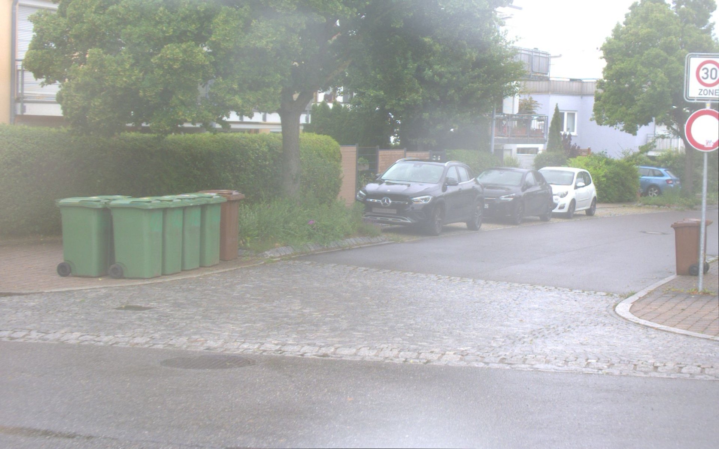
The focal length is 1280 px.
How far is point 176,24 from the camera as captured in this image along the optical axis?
63.3ft

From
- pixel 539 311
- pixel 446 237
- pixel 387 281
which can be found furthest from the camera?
pixel 446 237

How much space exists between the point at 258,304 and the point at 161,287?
203 centimetres

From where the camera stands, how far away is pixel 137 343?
464 inches

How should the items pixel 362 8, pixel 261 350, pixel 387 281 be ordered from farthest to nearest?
pixel 362 8
pixel 387 281
pixel 261 350

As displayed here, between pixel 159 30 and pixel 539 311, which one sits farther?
pixel 159 30

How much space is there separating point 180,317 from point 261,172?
13.4 metres

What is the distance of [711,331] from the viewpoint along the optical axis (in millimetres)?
14054

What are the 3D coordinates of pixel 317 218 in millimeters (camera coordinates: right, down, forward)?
(-699, -22, 22721)

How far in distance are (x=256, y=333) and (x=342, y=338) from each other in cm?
92

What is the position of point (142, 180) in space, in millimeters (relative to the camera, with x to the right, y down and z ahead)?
(-3916, -726, 23471)

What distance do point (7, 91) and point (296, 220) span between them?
10.5m

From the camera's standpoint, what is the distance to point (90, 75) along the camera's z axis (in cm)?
1971

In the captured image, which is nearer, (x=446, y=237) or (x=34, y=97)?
(x=446, y=237)

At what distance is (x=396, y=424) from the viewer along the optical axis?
8.17m

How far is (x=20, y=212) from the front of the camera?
71.4ft

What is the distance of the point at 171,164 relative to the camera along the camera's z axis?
24272 millimetres

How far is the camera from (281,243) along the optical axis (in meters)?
20.8

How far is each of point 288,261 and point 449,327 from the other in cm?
690

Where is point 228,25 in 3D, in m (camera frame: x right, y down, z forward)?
(-1.93, -2.90, 19.24)

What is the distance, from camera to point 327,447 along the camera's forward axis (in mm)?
7634

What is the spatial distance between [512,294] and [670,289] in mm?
2710
